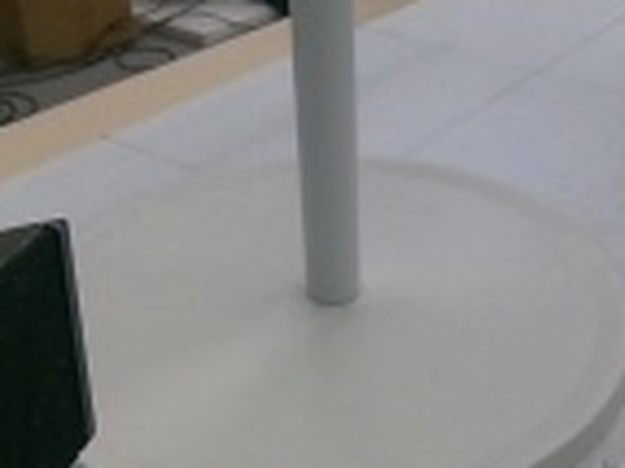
- Based on this photo, what's the distance between the stand at [347, 338] and point [172, 286]? [cm] Leave out the unit.
= 7.0
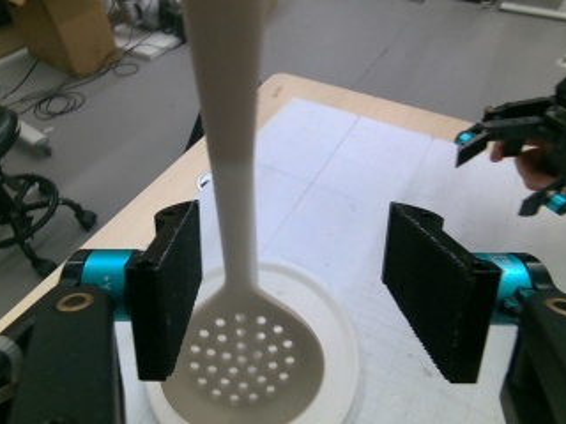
- Based on this photo, what's the distance between point [540, 48] and point [73, 315]? [cm] Leave out the unit.
= 271.9
